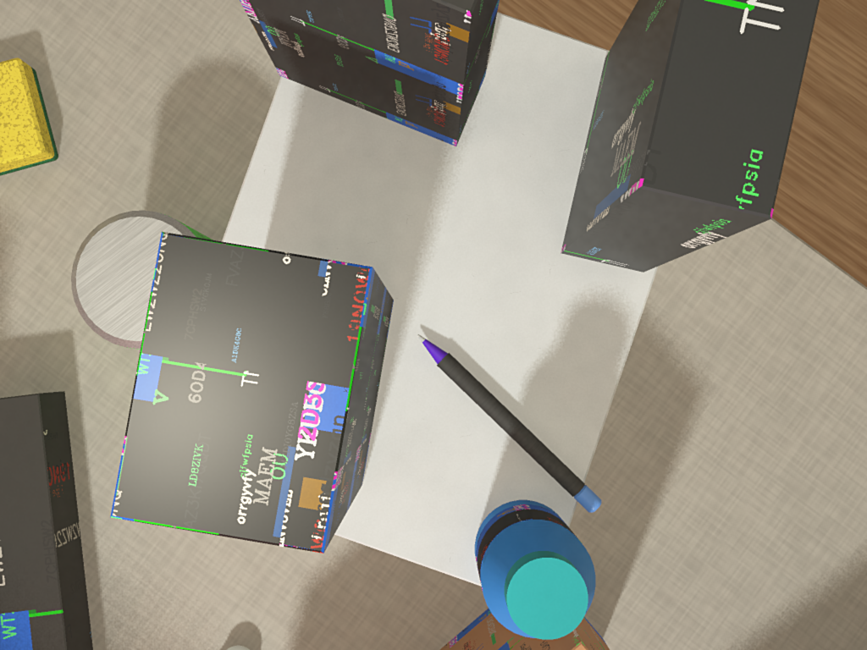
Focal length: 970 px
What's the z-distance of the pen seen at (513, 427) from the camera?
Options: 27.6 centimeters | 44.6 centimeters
44.6 centimeters
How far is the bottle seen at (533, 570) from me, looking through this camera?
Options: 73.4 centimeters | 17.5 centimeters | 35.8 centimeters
35.8 centimeters
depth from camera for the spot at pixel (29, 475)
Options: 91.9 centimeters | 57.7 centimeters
57.7 centimeters
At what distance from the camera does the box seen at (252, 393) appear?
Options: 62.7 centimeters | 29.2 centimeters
29.2 centimeters
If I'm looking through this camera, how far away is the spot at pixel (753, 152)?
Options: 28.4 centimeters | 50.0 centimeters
28.4 centimeters
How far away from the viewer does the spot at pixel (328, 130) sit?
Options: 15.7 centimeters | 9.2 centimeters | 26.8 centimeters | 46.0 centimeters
46.0 centimeters
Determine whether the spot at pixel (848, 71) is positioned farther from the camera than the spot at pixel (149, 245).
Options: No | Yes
Yes
